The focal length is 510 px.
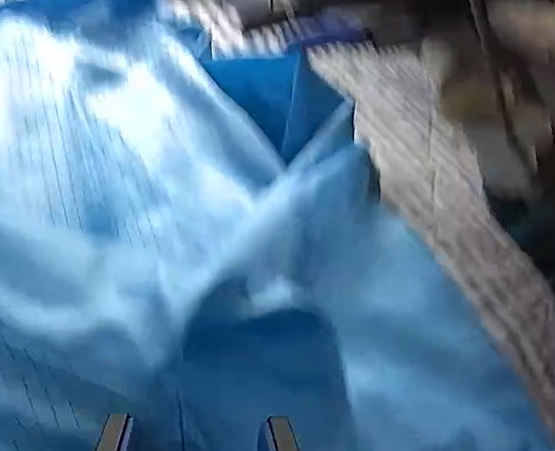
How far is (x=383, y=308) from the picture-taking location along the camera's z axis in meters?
0.212

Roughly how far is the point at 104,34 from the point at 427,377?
0.253m

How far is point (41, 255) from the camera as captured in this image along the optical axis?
16.0cm

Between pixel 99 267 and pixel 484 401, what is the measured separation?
0.167 m

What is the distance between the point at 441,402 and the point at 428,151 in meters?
0.304

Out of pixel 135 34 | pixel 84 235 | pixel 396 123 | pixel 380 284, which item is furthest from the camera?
pixel 396 123

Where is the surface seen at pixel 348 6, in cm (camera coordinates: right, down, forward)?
(3.8, -10.8, 23.6)

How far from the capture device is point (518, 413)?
20.3cm

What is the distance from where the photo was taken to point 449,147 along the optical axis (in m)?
0.489

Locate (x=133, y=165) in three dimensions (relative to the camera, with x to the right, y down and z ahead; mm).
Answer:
(-61, -27, 213)

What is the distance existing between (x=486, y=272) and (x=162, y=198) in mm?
233

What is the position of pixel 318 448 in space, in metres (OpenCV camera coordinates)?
(0.015, 0.072, 0.157)

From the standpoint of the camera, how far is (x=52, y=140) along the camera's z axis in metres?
0.206

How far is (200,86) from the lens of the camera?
277 mm

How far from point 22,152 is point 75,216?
0.044 metres

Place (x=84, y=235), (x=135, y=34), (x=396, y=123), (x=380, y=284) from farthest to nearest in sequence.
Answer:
(x=396, y=123) → (x=135, y=34) → (x=380, y=284) → (x=84, y=235)

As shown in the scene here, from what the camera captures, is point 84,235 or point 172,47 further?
point 172,47

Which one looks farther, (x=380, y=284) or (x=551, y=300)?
(x=551, y=300)

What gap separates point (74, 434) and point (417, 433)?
12.3cm

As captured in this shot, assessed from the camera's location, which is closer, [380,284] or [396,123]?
[380,284]

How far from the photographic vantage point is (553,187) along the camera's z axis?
0.223 meters

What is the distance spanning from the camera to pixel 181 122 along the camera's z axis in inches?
9.88

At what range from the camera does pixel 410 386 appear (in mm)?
192
